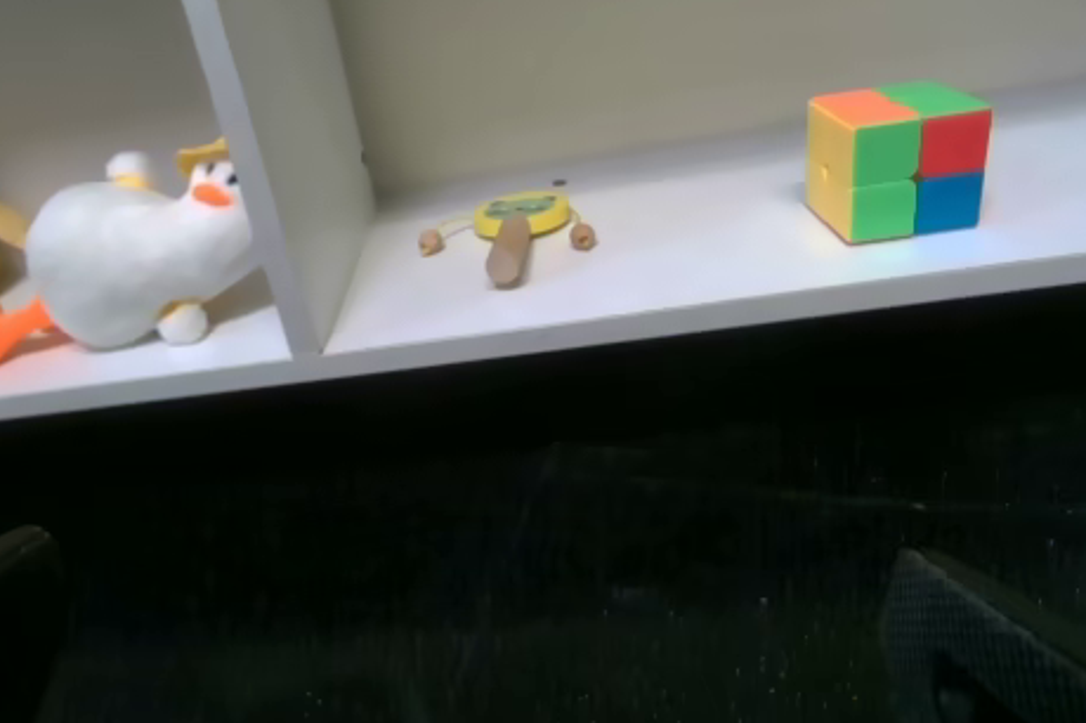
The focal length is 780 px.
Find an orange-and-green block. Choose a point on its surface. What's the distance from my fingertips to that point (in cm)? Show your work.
Where the fingertips would meet: pixel (435, 550), depth ≈ 9.9 cm
Orange-and-green block: pixel (895, 135), depth ≈ 29.9 cm
Ahead = object depth - fingertip depth = 29.9 - 9.9 = 20.0 cm
Right of the fingertips ≈ 18.0 cm
Down from the fingertips ≈ -9.9 cm
Distance = sqrt(ahead^2 + right^2 + down^2) = sqrt(20.0^2 + 18.0^2 + (-9.9)^2) = 28.7 cm
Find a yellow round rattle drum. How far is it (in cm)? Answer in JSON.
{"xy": [518, 218], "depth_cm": 38.6}
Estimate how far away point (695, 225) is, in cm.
36.7
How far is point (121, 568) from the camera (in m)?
0.365
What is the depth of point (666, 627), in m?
0.281
